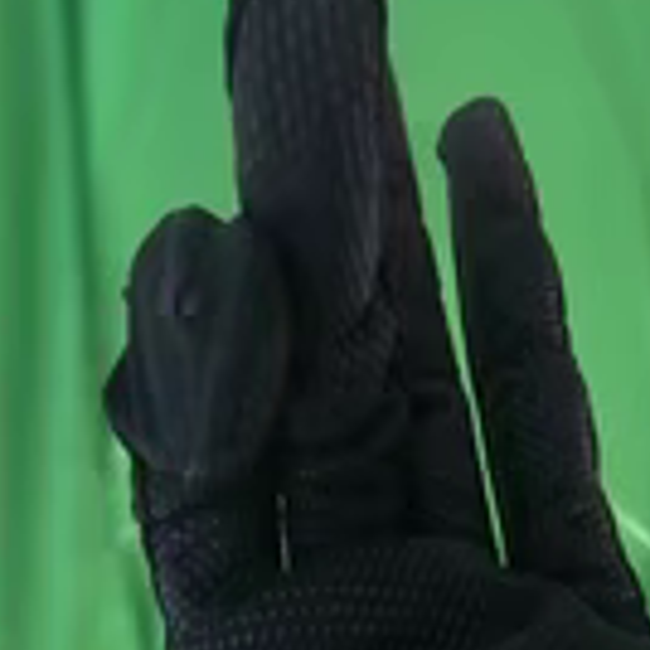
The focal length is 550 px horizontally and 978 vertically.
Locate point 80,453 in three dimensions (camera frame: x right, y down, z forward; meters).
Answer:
(-0.512, 0.154, 1.262)

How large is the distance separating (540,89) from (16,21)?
1094 millimetres

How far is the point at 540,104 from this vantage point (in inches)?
43.09

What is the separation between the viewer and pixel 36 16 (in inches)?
49.33

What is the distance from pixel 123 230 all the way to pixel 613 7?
110.2 centimetres

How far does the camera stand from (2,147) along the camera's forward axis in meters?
1.23

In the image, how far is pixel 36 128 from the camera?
1258 millimetres

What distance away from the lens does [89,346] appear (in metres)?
1.27

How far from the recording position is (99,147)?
127.0 centimetres

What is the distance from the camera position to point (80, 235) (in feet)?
4.16

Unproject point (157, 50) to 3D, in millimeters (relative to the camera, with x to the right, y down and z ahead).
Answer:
(-354, -334, 1248)

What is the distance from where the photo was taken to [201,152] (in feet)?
4.07

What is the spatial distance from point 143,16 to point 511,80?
79.3 centimetres

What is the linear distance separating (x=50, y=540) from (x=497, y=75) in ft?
3.55

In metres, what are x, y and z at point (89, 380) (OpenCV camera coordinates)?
(-0.494, 0.067, 1.265)

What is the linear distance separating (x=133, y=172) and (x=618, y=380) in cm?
108.8

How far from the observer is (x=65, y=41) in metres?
1.27

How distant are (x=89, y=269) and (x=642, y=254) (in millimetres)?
1208
